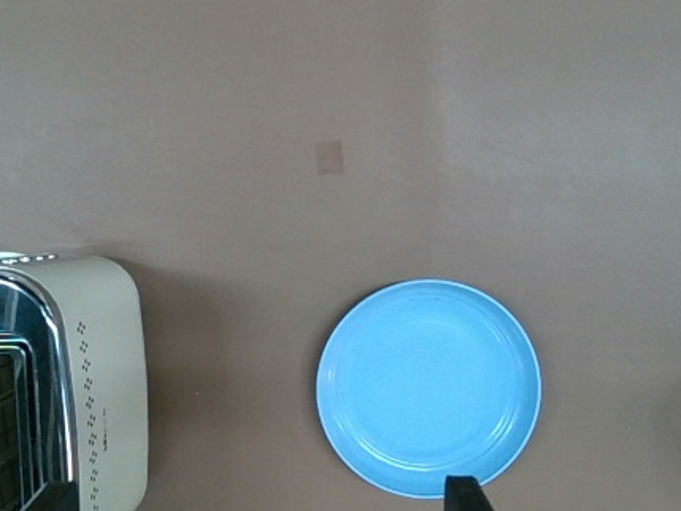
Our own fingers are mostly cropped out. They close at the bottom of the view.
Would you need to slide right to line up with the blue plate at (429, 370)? Yes
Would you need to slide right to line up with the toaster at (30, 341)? No
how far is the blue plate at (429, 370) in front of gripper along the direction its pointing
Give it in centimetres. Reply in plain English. Along where the gripper points, the separation between its tips and the blue plate at (429, 370) is 39.4 centimetres.
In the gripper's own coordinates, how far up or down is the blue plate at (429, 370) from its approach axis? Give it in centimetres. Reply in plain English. The TCP, moving up or down in the gripper frame to center on the blue plate at (429, 370), needs to go 7.6 centimetres down.
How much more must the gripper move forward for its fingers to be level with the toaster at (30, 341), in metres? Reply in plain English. Moving straight along its axis, the tool tip reaches the level of the toaster at (30, 341) after 0.230 metres.
